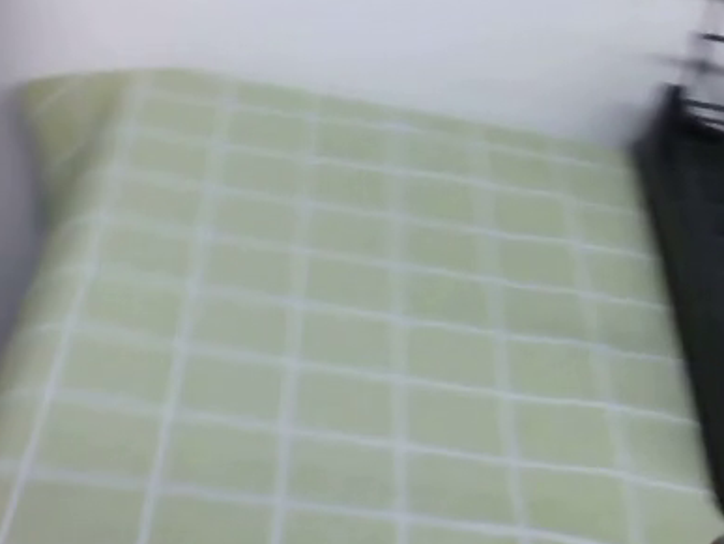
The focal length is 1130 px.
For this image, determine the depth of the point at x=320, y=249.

Its depth is about 587 millimetres.

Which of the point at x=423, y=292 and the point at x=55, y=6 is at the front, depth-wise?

the point at x=423, y=292

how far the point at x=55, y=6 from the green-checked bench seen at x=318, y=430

Approximately 371 millimetres.

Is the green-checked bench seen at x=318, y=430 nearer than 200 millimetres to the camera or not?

no

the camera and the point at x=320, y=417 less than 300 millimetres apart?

no

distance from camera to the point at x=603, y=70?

The camera is 707 millimetres from the point at x=603, y=70.

